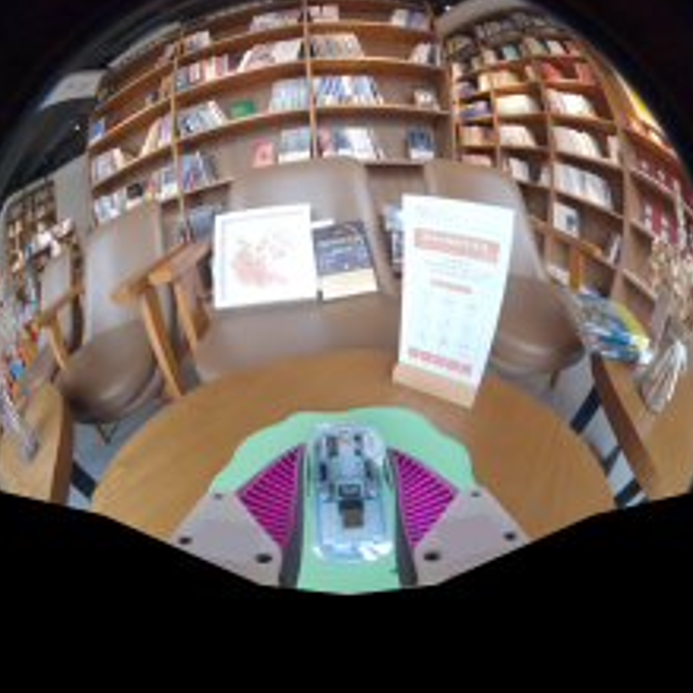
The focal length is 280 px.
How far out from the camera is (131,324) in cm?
75.5

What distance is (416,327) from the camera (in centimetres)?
30.4

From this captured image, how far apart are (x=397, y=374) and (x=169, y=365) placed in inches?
24.46

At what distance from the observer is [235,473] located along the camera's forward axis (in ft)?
0.802

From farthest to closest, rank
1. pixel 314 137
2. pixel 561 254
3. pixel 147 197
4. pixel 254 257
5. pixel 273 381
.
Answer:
pixel 561 254 → pixel 147 197 → pixel 314 137 → pixel 254 257 → pixel 273 381

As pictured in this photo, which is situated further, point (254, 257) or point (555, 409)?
point (555, 409)

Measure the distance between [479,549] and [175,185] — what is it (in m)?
2.022

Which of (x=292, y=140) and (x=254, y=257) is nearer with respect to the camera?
(x=254, y=257)

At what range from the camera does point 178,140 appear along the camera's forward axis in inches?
42.05

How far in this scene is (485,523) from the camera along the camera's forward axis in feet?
0.240

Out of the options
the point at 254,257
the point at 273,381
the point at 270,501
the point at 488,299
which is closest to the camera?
the point at 270,501

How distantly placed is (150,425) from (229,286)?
0.524 m

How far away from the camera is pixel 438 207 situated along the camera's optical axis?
21.5cm

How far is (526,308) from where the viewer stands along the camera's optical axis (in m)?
0.664

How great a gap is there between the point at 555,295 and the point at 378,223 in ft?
2.135

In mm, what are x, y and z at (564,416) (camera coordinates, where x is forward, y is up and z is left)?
(830, -286, -885)

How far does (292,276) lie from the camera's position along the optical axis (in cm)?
75.3

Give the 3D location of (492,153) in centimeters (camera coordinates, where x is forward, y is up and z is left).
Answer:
(225.9, 223.0, -168.2)

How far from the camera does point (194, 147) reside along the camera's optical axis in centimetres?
130.0

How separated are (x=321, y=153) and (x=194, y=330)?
53.29 inches

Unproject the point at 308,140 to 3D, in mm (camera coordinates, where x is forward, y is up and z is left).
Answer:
(1282, 1206, 226)

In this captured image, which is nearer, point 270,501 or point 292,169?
point 270,501

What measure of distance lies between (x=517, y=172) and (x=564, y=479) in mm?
2901
